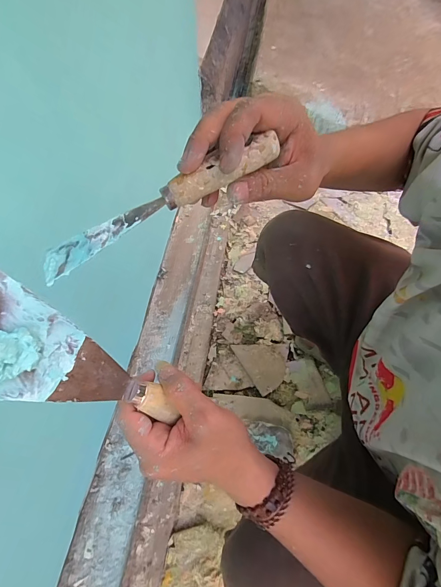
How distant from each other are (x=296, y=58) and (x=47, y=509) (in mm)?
1613

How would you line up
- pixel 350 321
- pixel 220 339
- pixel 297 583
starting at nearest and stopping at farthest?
pixel 297 583
pixel 350 321
pixel 220 339

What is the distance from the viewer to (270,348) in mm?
752

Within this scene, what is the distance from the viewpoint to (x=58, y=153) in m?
1.05

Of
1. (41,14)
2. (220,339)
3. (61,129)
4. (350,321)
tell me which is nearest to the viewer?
(350,321)

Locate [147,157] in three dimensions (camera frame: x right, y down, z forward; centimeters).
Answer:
(-25.8, -48.1, 112.6)

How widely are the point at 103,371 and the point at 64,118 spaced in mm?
1039

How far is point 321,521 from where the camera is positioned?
0.25 m

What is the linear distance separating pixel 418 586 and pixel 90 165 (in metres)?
1.23

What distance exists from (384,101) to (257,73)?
457 mm

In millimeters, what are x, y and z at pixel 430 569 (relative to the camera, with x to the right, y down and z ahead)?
(157, 206, 238)

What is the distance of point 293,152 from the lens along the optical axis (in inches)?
9.19

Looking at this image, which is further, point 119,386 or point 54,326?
point 119,386

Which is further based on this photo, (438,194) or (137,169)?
(137,169)

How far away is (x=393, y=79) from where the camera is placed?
1202 mm

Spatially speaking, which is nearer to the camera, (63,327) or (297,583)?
(63,327)

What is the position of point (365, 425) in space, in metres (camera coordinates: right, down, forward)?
(0.151, 0.138, 0.332)

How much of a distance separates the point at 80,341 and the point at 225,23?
149.6 cm

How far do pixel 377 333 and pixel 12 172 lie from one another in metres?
1.20

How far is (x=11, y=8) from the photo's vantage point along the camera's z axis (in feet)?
2.69

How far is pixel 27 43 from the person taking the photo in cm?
87.2

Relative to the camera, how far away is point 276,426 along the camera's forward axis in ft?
2.16

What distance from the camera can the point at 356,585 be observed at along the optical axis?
246mm
